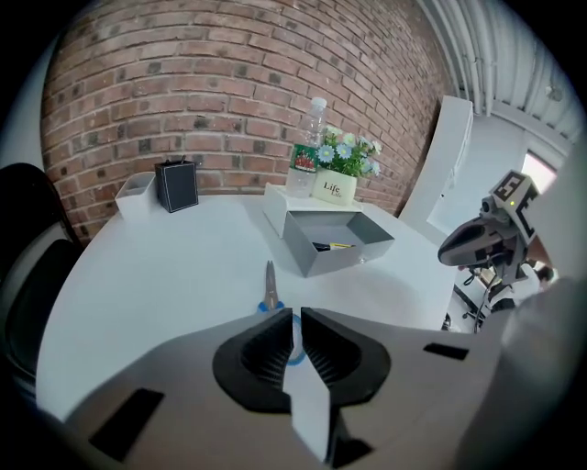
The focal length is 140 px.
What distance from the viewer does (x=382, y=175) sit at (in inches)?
30.79

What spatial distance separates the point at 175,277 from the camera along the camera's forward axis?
6.28 inches

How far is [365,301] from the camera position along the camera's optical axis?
0.655 ft

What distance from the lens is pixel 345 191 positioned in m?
0.324

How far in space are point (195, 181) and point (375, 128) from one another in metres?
0.831

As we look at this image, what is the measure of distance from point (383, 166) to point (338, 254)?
0.865 meters

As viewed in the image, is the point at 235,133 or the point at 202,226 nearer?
the point at 202,226

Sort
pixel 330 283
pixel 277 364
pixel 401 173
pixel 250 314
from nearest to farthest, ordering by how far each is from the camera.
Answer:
pixel 277 364 → pixel 250 314 → pixel 330 283 → pixel 401 173

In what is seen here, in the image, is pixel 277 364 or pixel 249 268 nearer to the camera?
pixel 277 364

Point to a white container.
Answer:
(135, 193)

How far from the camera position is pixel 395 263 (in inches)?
12.12

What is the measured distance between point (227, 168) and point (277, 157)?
17.8 cm

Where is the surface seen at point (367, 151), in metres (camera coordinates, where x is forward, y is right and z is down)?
(0.281, 0.171, -0.206)

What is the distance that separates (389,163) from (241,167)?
0.895 meters

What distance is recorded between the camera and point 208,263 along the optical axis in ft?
0.647

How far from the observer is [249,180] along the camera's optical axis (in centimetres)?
46.2

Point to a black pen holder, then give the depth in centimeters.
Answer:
(176, 184), 26.2 centimeters

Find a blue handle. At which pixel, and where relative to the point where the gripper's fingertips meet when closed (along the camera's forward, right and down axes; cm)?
(295, 353), offset (2.0, -0.9, 8.0)

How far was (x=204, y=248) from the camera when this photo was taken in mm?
222

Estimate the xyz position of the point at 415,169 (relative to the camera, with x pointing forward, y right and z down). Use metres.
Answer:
(0.939, 1.067, -0.610)
